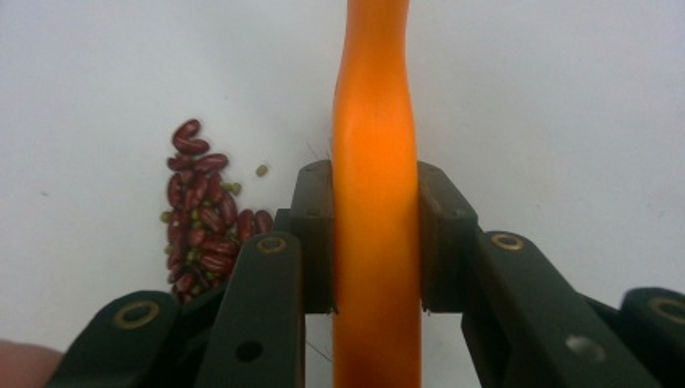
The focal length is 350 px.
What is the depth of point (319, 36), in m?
0.182
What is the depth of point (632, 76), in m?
0.185
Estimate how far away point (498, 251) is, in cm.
6.7
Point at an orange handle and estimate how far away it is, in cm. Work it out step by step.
Pixel: (377, 320)
Edge pixels: (335, 194), (417, 194)
Size in the image = 417 − 335 = 82 px
Physical size ≈ 1.8 cm
Distance = focal length × physical size / size in the image = 350 × 1.8 / 82 = 7.7 cm
